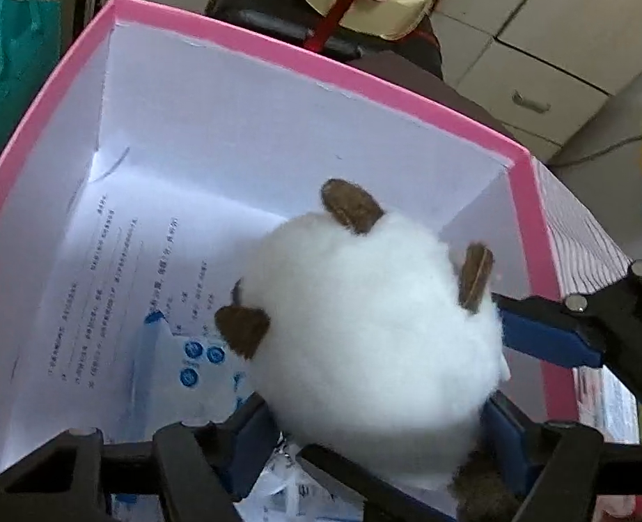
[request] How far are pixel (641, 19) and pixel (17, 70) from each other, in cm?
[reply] 111.9 cm
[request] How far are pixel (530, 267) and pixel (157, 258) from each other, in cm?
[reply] 17.6 cm
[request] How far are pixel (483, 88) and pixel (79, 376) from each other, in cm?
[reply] 99.3 cm
